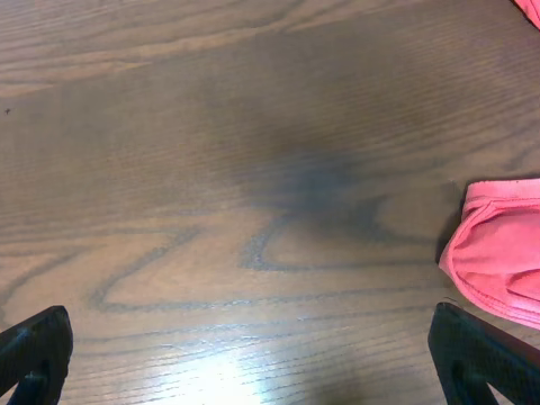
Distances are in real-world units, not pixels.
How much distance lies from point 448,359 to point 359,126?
262 millimetres

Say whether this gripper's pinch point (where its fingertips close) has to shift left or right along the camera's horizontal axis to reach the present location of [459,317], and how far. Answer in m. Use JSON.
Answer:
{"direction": "right", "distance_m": 0.050}

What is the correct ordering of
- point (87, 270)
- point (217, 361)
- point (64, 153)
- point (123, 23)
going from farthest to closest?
1. point (123, 23)
2. point (64, 153)
3. point (87, 270)
4. point (217, 361)

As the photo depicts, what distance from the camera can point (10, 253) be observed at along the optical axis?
1.055 ft

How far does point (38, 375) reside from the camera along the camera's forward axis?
0.265 feet

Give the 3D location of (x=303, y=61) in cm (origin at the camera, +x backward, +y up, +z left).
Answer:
(-34.8, 13.4, -3.1)

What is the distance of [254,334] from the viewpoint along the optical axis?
0.29 metres

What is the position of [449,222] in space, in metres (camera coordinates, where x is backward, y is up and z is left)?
(-0.300, -0.016, -0.143)

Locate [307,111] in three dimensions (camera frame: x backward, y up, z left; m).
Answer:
(-0.335, 0.082, -0.034)

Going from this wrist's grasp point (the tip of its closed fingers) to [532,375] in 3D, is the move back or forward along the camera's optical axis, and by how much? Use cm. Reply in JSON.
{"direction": "back", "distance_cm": 2.9}

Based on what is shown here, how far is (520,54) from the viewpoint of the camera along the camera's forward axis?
1.089ft

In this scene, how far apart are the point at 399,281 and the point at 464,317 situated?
0.702 feet

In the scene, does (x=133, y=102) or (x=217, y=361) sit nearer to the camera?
(x=217, y=361)

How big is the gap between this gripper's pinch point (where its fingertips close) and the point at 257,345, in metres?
0.21

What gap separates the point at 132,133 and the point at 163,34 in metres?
0.11

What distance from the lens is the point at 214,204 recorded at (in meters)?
0.32

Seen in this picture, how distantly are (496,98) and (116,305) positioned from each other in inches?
14.59

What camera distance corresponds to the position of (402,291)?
0.29 metres

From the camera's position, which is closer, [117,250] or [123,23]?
[117,250]

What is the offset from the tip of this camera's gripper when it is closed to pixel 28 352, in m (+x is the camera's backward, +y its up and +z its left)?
(0.019, 0.002, 0.046)

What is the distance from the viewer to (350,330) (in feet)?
0.93

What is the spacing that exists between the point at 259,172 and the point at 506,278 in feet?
0.67

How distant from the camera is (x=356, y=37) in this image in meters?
0.35

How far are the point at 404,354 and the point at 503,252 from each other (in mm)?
103

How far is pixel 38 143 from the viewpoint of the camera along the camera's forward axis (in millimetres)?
349

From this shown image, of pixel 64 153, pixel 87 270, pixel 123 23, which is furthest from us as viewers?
pixel 123 23

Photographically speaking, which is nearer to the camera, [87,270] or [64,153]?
[87,270]
